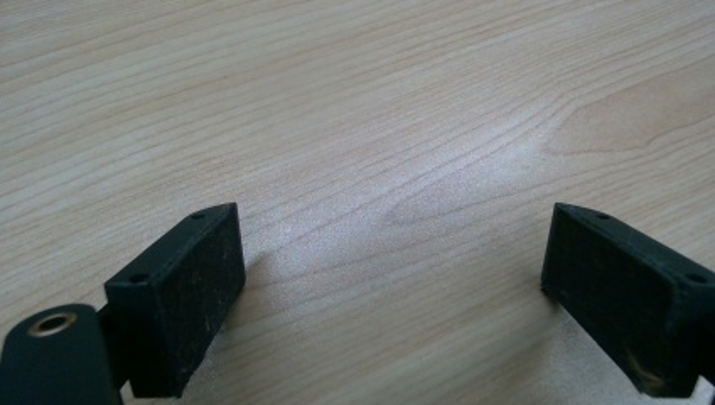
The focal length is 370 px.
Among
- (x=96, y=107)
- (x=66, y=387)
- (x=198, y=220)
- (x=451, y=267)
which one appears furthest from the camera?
(x=96, y=107)

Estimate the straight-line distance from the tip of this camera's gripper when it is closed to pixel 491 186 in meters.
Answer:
0.035

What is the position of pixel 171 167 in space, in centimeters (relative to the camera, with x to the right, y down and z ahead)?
(-6.1, -1.1, 12.0)

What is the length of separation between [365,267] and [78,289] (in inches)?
3.20

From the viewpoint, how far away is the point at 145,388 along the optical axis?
6.4 centimetres

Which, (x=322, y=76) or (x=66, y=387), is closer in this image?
(x=66, y=387)

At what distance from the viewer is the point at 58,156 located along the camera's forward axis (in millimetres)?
122

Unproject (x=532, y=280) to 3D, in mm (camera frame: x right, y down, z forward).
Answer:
(50, 22, 103)

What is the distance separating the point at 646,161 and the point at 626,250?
7.5 centimetres

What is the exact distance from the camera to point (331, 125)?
128 mm

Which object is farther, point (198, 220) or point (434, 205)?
point (434, 205)

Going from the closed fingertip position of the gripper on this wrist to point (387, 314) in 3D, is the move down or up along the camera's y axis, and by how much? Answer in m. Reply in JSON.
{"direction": "down", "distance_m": 0.024}

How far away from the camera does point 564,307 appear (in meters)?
0.099

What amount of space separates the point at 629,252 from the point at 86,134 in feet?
0.522

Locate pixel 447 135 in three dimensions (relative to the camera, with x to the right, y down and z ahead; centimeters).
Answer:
(3.2, -2.3, 12.6)

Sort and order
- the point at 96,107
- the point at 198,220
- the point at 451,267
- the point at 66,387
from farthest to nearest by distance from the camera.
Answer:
the point at 96,107
the point at 451,267
the point at 198,220
the point at 66,387

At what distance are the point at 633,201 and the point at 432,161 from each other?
0.064m

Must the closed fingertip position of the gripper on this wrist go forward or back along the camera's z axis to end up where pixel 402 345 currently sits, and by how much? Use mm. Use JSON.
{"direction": "back", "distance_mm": 17}

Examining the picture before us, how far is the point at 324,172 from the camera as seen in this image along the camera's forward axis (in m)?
0.119

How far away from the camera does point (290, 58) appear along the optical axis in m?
0.143

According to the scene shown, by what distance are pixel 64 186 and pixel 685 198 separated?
0.650ft

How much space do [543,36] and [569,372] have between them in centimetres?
12.7

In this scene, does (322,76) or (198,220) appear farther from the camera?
(322,76)

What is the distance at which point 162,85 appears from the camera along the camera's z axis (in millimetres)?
137

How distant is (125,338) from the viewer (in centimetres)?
6.1

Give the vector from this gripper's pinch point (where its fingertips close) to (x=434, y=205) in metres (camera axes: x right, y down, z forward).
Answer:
(0.014, -0.006, 0.001)

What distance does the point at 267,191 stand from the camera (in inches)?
4.57
